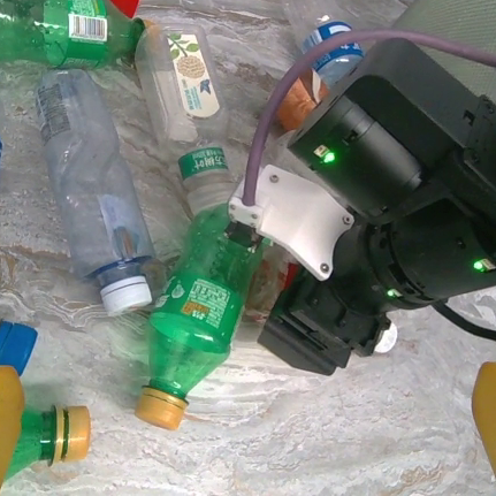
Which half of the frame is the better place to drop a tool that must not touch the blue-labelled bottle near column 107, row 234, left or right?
right
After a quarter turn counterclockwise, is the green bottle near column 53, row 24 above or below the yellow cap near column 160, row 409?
below
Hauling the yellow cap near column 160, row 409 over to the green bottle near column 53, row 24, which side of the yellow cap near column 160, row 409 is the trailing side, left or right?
right
